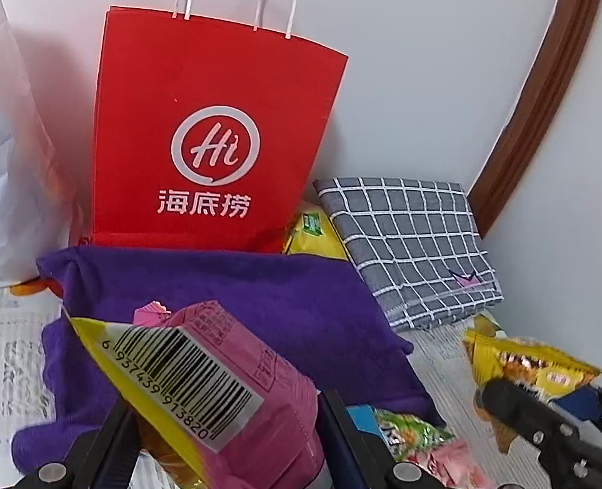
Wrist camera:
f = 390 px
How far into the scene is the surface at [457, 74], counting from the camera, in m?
0.532 metres
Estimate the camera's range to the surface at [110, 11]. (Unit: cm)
23.3 centimetres
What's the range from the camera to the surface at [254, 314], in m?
0.397 metres
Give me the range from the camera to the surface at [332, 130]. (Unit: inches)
20.4 inches
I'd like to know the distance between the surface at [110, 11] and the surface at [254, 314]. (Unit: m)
0.320 metres
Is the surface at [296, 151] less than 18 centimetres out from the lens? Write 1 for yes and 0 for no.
0
